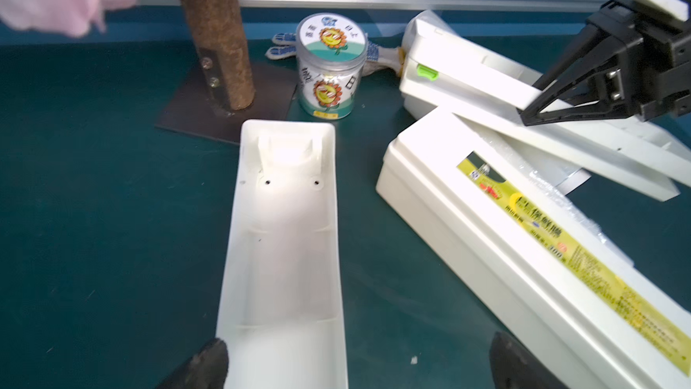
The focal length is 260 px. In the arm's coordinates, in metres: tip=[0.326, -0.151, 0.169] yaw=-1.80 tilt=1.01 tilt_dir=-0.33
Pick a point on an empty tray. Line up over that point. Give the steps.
Empty tray: pixel (286, 241)
Going straight down, the gripper lands at: (329, 350)
Gap right in the picture ≈ -0.048 m
Gap up in the picture ≈ 0.090 m
Picture right, in the arm's axes = (cos(yaw), sin(yaw)) = (cos(-1.80), sin(-1.80)) = (-0.227, -0.974)
Picture up, in the arm's axes = (-sin(yaw), cos(yaw)) = (0.974, -0.227)
Move = gap right * picture right + gap up * picture up = -0.048 * (-0.227, -0.974) + 0.090 * (0.974, -0.227) = (0.099, 0.026) m
Target = tip + move = (0.326, -0.151) + (0.099, 0.026) = (0.425, -0.125) m
Distance to move = sqrt(0.099^2 + 0.026^2) = 0.102 m
Lined up before moving (within 0.02 m)? 0.102 >= 0.02, so no
